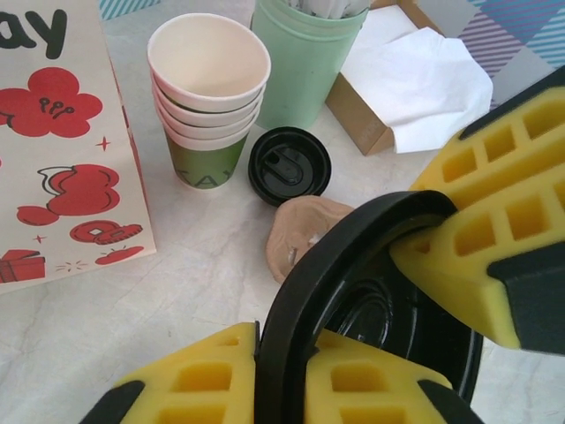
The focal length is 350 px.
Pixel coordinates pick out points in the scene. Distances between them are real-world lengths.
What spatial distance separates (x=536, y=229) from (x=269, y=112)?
35.9 cm

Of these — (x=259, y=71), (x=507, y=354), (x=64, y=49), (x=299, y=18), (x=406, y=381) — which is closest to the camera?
(x=406, y=381)

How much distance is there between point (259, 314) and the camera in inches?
13.10

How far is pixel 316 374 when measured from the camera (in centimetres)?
6.6

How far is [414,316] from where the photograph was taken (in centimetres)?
12.5

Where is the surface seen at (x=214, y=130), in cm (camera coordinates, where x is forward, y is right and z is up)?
(26.5, -4.8, 6.3)

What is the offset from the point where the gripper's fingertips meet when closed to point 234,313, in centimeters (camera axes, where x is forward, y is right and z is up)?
(23.5, -4.2, -5.9)

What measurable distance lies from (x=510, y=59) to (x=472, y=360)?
1.927 feet

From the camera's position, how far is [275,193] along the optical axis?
36.3cm

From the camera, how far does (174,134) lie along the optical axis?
10.79 inches

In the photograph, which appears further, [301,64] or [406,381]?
[301,64]

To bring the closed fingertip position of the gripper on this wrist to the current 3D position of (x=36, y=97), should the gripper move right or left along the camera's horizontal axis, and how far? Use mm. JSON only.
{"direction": "left", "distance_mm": 101}

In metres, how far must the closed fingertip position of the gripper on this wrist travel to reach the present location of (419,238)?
0.049

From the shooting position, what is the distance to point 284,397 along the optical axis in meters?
0.066

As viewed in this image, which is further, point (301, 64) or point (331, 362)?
point (301, 64)

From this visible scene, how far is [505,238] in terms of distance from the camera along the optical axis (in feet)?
0.259

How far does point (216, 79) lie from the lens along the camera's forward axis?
0.279 meters

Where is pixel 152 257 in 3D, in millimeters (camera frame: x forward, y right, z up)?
(334, -121, -43)

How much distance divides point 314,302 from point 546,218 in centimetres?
5.4

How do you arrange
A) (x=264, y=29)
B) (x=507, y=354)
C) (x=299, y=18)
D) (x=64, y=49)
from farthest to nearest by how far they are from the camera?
1. (x=507, y=354)
2. (x=264, y=29)
3. (x=299, y=18)
4. (x=64, y=49)

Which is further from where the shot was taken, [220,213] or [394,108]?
[394,108]

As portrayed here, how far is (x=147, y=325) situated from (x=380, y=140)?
324 millimetres

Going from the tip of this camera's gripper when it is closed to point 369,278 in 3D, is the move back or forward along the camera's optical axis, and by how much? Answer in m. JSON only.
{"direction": "forward", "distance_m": 0.018}

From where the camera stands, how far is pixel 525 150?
0.286ft

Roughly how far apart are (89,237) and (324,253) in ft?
0.802

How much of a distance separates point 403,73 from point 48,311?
0.488 meters

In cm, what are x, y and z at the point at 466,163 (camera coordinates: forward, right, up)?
(10.6, 5.8, 1.5)
